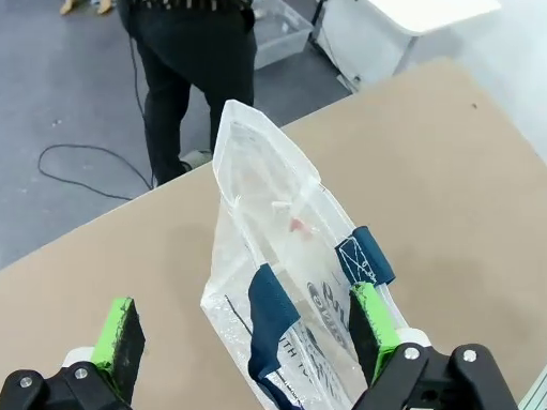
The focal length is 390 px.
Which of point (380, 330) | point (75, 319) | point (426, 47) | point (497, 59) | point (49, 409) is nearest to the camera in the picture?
point (49, 409)

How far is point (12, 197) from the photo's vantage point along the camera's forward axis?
1446 millimetres

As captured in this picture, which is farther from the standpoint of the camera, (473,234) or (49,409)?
(473,234)

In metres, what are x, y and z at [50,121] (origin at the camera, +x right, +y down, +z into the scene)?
(-1.088, -0.412, 1.651)

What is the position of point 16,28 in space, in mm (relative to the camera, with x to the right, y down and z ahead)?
(-1660, -1152, 1940)

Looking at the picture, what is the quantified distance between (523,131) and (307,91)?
3.740 feet

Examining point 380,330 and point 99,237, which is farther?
point 99,237

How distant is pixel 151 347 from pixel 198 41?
65.4cm

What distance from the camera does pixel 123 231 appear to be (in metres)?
0.500

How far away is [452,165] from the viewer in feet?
2.127

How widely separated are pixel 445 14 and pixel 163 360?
3.606 feet

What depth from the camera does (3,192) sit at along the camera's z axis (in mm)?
1450

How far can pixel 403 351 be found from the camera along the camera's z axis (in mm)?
93

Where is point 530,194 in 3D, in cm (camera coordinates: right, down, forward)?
(51.3, -2.3, 65.6)

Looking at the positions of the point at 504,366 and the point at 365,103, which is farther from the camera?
the point at 365,103

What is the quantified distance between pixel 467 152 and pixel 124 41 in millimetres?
1980

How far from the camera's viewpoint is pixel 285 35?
6.847 feet

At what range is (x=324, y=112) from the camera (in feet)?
2.143

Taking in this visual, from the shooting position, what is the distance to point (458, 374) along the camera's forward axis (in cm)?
8.4

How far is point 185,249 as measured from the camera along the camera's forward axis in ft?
1.649

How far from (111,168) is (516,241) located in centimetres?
151.5

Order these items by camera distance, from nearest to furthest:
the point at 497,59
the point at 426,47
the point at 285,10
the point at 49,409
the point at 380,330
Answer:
the point at 49,409 → the point at 380,330 → the point at 497,59 → the point at 426,47 → the point at 285,10

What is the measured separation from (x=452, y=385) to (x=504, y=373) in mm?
539
